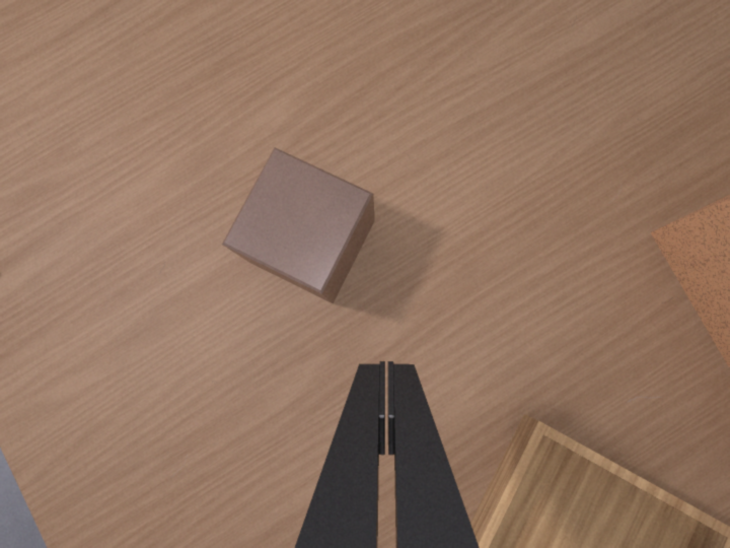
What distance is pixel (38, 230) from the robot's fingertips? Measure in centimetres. 19.9 cm
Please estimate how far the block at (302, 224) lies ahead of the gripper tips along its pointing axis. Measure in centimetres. 6.3 cm
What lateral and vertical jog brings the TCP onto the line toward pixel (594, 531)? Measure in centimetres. right: 9.1 cm, then down: 10.0 cm
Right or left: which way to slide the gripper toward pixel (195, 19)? left
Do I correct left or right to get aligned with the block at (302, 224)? left
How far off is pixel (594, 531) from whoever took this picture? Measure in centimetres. 20.8 cm
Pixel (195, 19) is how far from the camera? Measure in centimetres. 25.4 cm
